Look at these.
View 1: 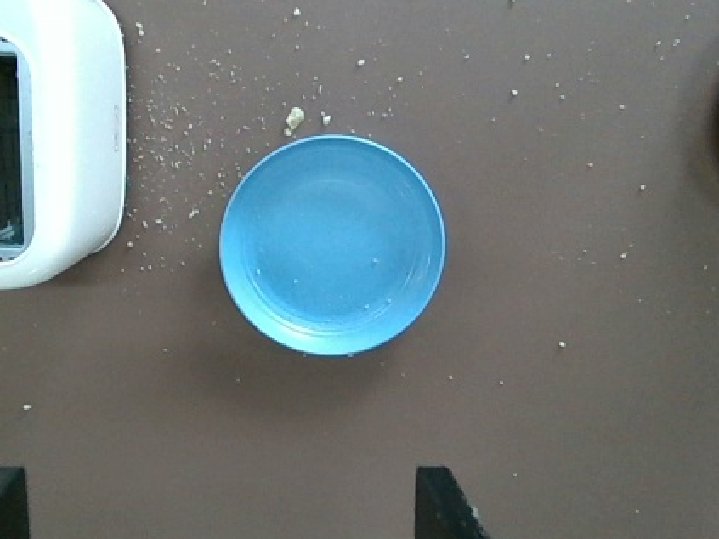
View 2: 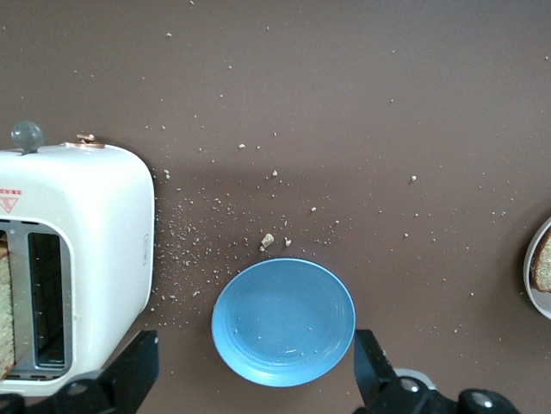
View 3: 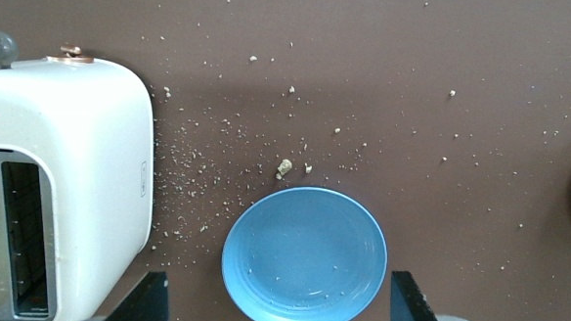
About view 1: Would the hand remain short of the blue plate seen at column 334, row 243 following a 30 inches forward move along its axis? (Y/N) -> N
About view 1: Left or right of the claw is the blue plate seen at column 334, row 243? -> right
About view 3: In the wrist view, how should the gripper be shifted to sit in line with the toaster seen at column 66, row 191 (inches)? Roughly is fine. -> left 6 inches; up 1 inch
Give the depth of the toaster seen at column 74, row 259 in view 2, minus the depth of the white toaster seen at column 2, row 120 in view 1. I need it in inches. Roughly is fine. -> -7 inches
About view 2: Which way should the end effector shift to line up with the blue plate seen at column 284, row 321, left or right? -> right
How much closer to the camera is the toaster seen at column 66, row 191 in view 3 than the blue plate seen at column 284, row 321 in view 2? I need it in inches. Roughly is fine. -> 8 inches
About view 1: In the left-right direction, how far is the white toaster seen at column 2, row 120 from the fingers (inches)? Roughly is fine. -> left 7 inches
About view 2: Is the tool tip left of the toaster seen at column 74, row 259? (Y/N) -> N
